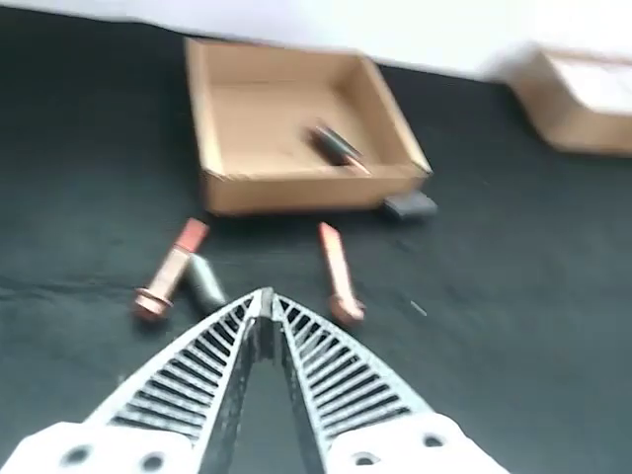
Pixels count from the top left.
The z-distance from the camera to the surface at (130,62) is 50.5 centimeters.
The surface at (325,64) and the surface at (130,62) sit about 21.9 centimeters from each other.
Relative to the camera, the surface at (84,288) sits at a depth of 29.0 centimeters.
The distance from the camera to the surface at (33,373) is 24.7 centimeters.
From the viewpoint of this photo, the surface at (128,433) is 7.5 centimeters away.
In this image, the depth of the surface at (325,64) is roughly 49.4 centimeters.
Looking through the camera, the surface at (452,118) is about 50.5 centimeters away.
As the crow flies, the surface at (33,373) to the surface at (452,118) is 45.3 centimeters.
